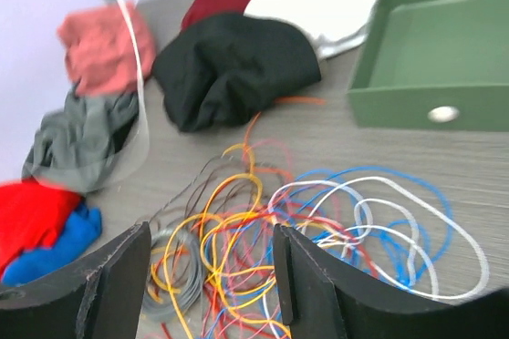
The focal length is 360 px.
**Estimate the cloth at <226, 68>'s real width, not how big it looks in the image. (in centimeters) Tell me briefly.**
About 20.5 centimetres, judging by the image.

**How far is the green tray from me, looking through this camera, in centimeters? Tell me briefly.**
Approximately 41.2 centimetres.

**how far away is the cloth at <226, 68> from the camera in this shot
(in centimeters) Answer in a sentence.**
I'd say 50.5 centimetres.

